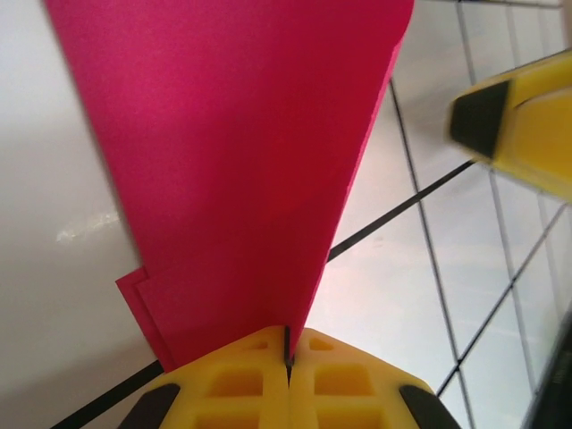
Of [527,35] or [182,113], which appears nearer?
[182,113]

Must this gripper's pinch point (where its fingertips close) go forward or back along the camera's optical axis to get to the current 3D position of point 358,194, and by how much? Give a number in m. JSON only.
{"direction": "forward", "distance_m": 0.056}

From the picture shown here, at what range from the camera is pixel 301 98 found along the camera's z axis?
10.6 cm

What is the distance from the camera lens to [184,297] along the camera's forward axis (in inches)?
3.69

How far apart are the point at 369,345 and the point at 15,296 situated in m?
0.12

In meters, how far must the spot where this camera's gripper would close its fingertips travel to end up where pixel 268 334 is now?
0.01

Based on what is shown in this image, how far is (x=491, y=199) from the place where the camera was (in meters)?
0.24

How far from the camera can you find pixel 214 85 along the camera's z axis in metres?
0.10

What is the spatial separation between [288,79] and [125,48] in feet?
0.15

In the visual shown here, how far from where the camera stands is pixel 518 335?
26.4 cm

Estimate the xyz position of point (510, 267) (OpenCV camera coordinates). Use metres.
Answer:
(0.168, 0.038, 0.260)

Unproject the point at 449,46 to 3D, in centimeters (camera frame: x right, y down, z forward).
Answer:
(10.0, -10.3, 21.3)

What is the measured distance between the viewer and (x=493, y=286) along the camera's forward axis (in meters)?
0.24

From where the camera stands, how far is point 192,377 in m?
0.07

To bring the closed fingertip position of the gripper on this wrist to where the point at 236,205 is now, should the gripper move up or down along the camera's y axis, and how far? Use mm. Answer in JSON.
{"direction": "up", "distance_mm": 37}

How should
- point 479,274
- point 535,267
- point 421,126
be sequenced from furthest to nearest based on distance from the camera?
point 535,267, point 479,274, point 421,126

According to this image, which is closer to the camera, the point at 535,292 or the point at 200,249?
the point at 200,249

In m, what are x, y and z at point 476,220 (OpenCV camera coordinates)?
(0.123, 0.002, 0.225)

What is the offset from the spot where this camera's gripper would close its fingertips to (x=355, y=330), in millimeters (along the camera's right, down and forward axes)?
(27, 12, 50)

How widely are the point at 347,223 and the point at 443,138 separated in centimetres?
10.0

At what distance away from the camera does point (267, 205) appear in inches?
4.03

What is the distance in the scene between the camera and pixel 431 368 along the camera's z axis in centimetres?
18.0

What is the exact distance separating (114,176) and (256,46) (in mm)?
57

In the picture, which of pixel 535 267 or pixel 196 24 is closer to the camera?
pixel 196 24

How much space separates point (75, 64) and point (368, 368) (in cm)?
9.4

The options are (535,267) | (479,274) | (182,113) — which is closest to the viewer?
(182,113)

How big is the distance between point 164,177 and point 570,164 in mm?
99
